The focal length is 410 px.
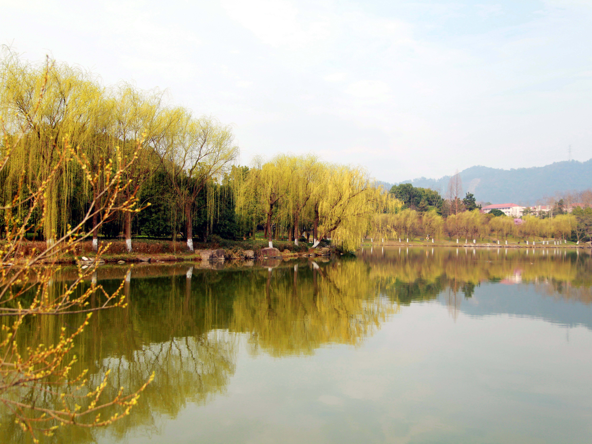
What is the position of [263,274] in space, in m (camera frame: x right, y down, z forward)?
(-1.34, 2.17, 17.18)

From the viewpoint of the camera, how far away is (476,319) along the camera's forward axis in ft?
30.7

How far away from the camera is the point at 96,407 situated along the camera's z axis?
3.13 meters

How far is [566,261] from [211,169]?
2480 cm

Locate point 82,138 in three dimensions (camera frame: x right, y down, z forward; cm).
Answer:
(-865, -338, 1674)

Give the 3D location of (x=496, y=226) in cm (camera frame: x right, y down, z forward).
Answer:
(2910, 60, 6001)

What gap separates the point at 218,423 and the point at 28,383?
3123 mm

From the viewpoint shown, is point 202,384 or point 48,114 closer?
point 202,384

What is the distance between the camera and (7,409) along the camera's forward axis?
4.59m

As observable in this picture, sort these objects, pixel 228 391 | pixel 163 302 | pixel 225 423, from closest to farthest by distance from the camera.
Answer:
pixel 225 423 < pixel 228 391 < pixel 163 302

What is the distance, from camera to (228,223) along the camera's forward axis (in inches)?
1106

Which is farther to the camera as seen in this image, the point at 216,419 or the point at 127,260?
the point at 127,260

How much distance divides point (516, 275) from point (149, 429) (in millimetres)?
18250

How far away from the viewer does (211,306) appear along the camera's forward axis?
10.2 metres

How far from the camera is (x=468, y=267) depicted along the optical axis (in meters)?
22.5

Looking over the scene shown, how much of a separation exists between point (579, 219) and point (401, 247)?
103ft

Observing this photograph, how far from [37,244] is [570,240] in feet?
230

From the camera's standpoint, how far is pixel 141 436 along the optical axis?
4.16m

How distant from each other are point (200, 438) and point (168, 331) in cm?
395

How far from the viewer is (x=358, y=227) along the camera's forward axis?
2666cm

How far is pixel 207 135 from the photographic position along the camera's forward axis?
22201 millimetres

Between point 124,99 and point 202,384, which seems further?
point 124,99

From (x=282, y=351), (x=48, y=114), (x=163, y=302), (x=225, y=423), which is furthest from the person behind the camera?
(x=48, y=114)
